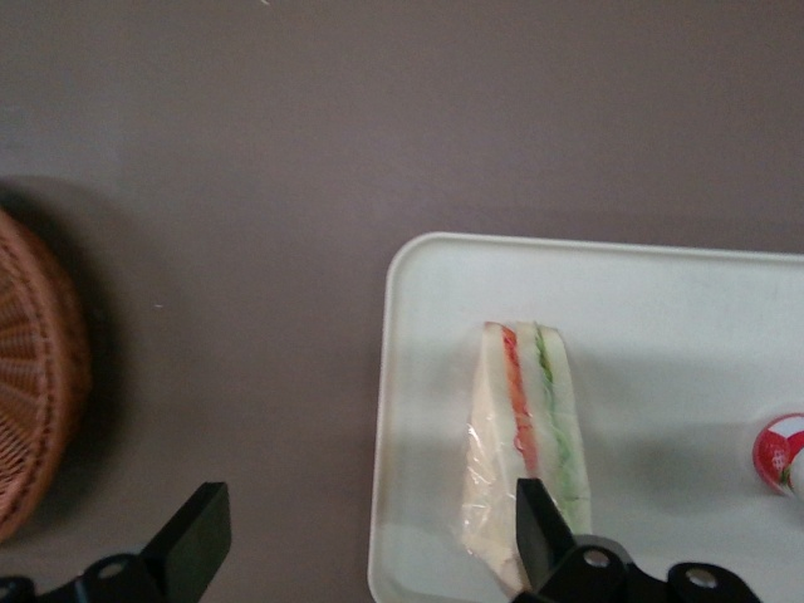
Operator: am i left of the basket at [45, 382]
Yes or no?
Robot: no
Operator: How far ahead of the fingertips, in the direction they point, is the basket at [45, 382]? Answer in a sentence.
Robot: The gripper's remaining advance to be level with the basket at [45, 382] is 5.5 inches.
